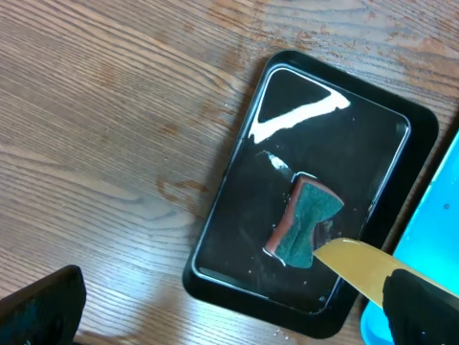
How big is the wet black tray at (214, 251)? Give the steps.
Real size ~ 29.0 cm
Opposite edges: (256, 318), (361, 79)
Apparent size = sqrt((361 - 256)**2 + (318 - 79)**2) = 261 px
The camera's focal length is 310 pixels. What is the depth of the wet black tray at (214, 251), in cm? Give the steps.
Depth = focal length * real size / apparent size = 310 * 29.0 / 261 = 34.4 cm
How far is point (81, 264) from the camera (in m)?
0.357
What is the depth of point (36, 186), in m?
0.339
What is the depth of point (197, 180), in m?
0.345
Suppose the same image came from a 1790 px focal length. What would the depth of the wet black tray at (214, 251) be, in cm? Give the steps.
Depth = focal length * real size / apparent size = 1790 * 29.0 / 261 = 198.9 cm
